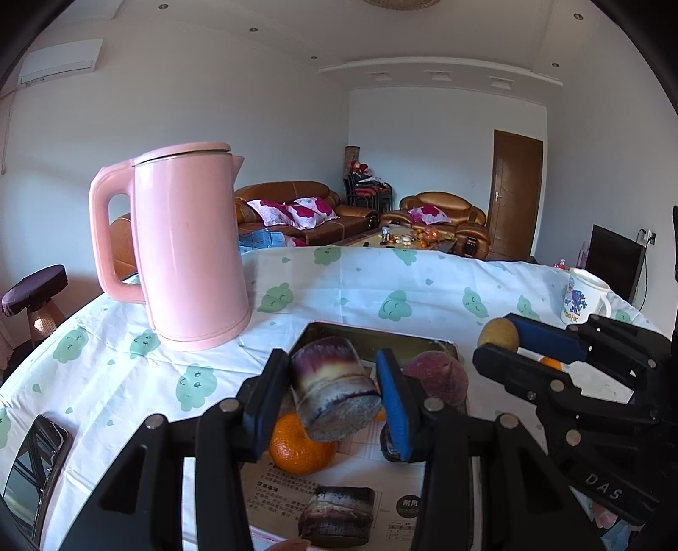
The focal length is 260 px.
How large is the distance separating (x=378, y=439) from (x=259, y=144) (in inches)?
127.25

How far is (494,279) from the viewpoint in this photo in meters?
0.405

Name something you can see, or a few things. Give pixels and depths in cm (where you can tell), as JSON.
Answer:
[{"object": "white cloth", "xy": [381, 276], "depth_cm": 40.4}, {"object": "dark phone", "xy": [33, 471]}, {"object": "big round purple fruit", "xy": [436, 377], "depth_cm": 14.9}, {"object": "printed paper", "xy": [395, 482], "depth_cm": 14.2}, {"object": "pink kettle", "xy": [186, 250], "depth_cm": 23.8}]

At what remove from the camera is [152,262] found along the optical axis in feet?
0.754

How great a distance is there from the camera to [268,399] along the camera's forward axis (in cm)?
8.2

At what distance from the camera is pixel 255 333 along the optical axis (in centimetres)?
30.9

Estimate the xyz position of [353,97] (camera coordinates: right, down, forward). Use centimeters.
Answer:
(39.6, -355.8, 382.2)

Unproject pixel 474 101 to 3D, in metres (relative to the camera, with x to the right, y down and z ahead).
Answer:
(2.317, -3.070, 2.888)

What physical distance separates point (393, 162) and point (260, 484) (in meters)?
4.613

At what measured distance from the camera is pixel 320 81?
3118mm

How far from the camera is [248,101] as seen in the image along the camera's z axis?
7.564 ft

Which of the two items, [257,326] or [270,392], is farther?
[257,326]

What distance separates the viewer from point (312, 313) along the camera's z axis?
35.5 centimetres

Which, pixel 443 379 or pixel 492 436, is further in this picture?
pixel 443 379

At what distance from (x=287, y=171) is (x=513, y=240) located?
367.2 centimetres

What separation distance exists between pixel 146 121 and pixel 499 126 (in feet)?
15.302

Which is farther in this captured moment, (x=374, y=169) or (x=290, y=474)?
(x=374, y=169)

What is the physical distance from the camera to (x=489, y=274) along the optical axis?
411mm
